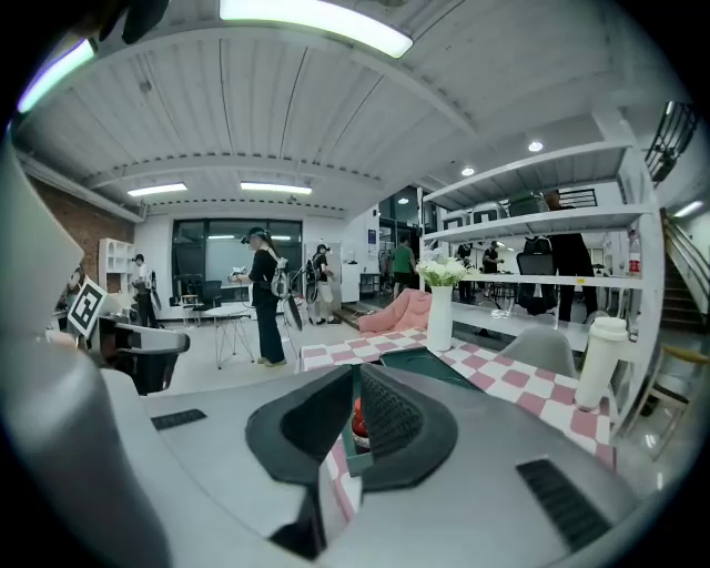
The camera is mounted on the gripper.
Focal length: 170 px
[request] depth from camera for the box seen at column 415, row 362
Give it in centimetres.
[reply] The box seen at column 415, row 362 sits about 36.8 cm away.
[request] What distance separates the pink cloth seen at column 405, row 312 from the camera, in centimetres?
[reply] 175.4 cm.
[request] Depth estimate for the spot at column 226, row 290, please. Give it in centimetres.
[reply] Depth: 379.2 cm.
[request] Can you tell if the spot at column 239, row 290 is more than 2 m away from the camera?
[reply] Yes.
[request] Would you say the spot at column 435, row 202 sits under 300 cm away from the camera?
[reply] Yes.
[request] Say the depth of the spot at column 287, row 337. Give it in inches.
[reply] 106.3 in from the camera.
